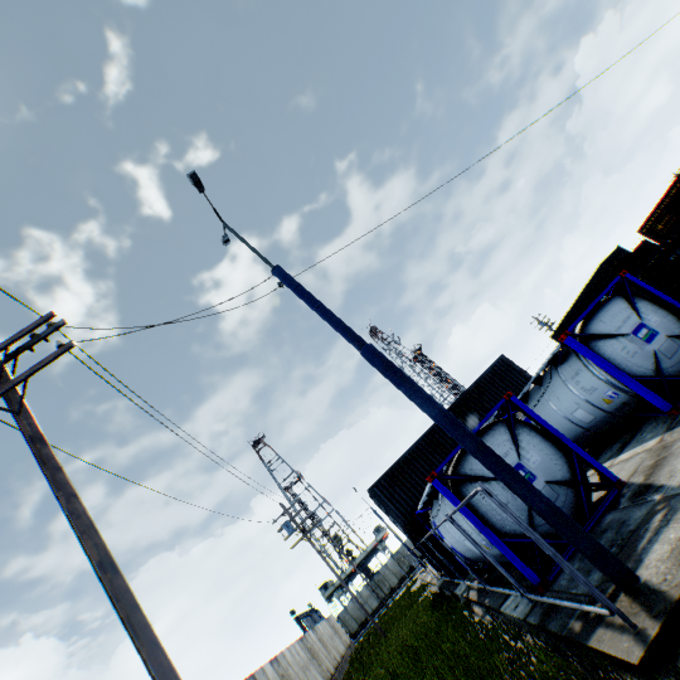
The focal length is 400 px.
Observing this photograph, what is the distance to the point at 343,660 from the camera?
1129 inches

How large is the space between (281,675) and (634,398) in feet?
64.0

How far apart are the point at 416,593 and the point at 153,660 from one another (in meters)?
26.4

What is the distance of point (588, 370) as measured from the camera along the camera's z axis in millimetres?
10301

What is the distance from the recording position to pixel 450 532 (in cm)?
1137

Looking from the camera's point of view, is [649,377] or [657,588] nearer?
[657,588]

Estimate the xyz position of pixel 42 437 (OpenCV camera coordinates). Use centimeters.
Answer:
(-448, 150, 631)

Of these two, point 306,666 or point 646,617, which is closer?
point 646,617

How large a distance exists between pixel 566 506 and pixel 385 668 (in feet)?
33.6

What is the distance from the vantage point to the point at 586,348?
9931 millimetres

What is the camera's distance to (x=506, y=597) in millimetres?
9174

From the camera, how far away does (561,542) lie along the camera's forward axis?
792 centimetres

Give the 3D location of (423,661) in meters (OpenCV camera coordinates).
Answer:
(2.32, 8.82, 10.62)

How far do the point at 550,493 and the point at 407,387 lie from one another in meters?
4.59

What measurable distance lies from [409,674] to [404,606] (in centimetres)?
1789

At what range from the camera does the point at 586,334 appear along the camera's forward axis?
10.2 metres

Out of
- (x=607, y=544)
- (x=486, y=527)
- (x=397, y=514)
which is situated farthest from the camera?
(x=397, y=514)

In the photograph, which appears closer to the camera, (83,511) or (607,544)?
(83,511)

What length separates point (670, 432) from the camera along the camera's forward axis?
8199 millimetres

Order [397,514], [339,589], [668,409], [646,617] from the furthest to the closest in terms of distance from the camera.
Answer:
[339,589]
[397,514]
[668,409]
[646,617]

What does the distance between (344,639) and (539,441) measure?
34.6m

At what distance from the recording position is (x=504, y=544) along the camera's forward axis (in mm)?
8001

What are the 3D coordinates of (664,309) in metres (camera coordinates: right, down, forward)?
(8.74, -0.81, 10.41)
